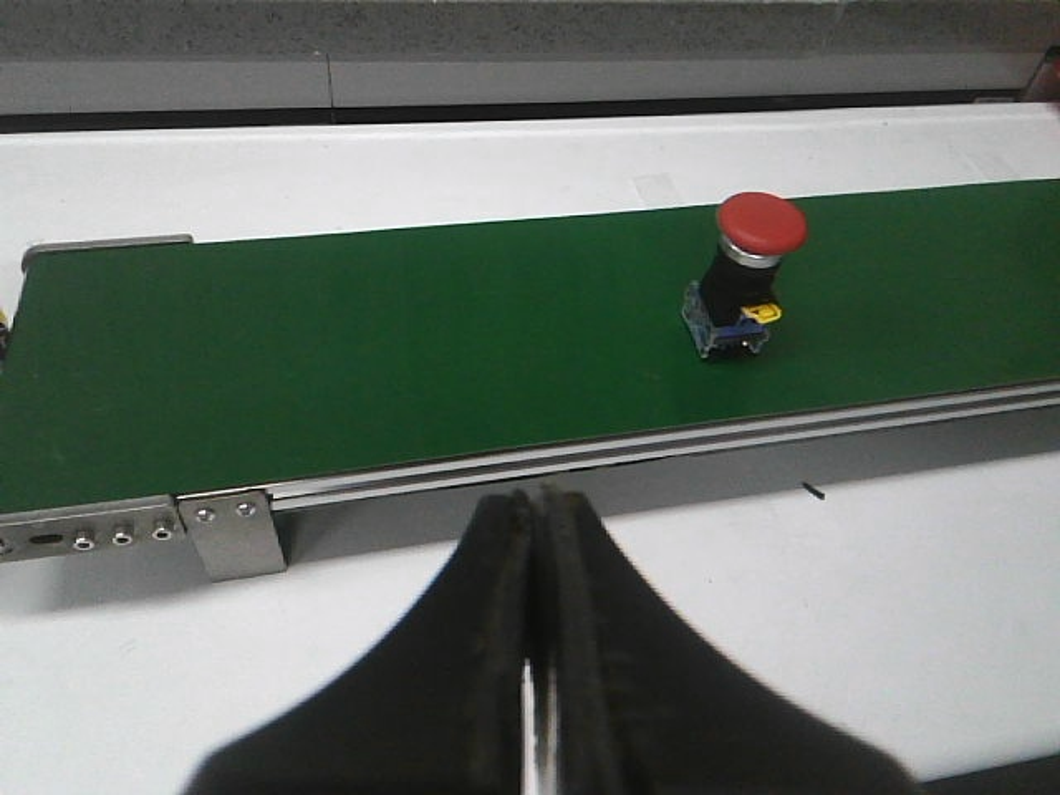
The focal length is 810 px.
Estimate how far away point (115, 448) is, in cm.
33.0
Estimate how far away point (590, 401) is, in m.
0.37
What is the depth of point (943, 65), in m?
0.67
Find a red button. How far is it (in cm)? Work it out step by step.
Location: (764, 224)
Edge pixels: (719, 223), (805, 223)
Size in pixels = 805 - 719 = 86 px
Physical size: about 3.6 cm
Depth = focal length * physical size / size in pixels = 810 * 3.6 / 86 = 33.9 cm
